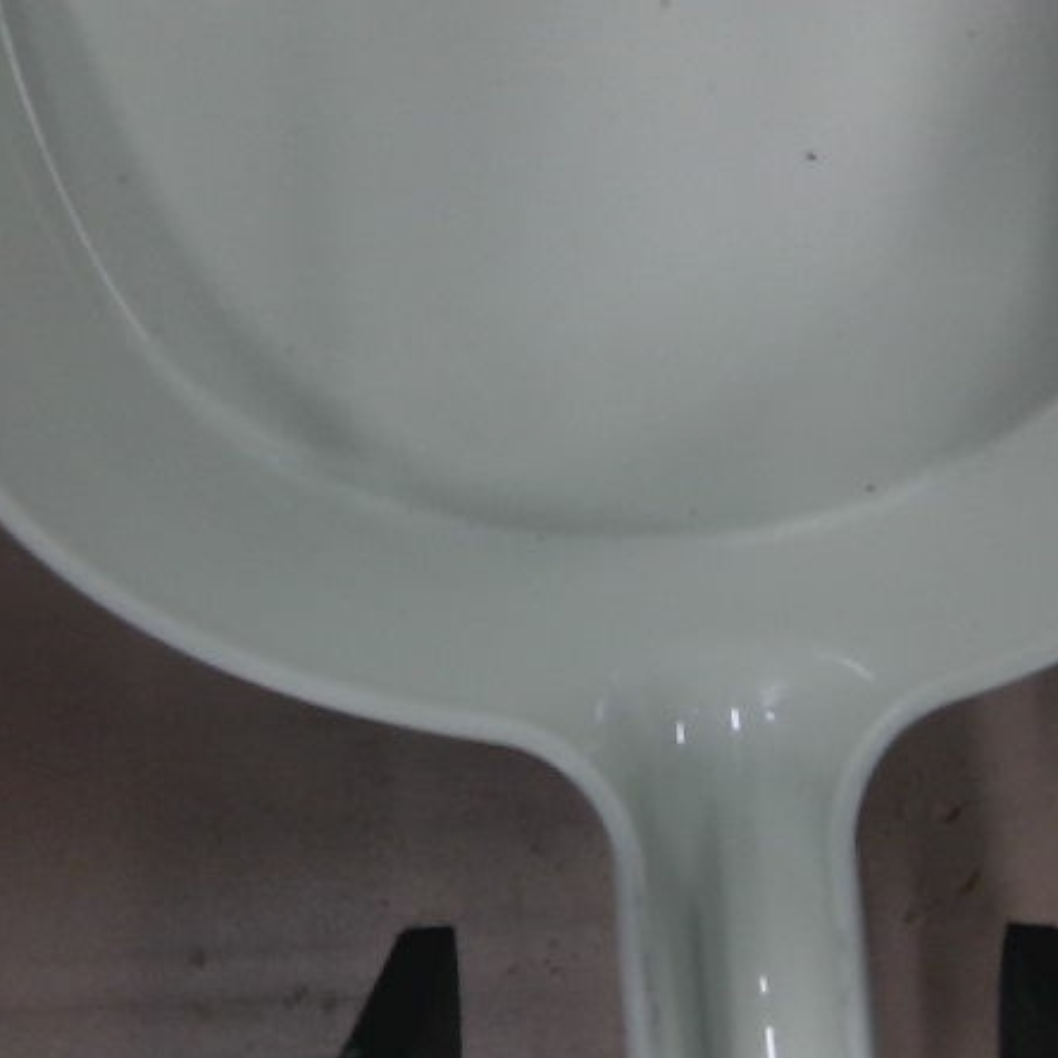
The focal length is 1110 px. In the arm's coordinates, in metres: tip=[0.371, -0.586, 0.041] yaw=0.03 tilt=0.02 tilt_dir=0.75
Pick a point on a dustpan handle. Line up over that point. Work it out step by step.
Dustpan handle: pixel (749, 954)
Spot straight below the gripper: (727, 970)
Offset right in the picture ≈ 0.000 m
Offset up in the picture ≈ 0.018 m
Picture right, in the arm's axes = (cos(yaw), sin(yaw)) = (cos(0.03), sin(0.03)) = (1.000, 0.030)
Picture up, in the arm's axes = (-sin(yaw), cos(yaw)) = (-0.030, 1.000)
Move = offset right * picture right + offset up * picture up = 0.000 * (1.000, 0.030) + 0.018 * (-0.030, 1.000) = (-0.001, 0.018) m
New position = tip + move = (0.371, -0.586) + (-0.001, 0.018) = (0.370, -0.568) m
Length of the move = sqrt((-0.001)^2 + 0.018^2) = 0.018 m
Lined up before moving (within 0.02 m)? 0.018 < 0.02, so yes
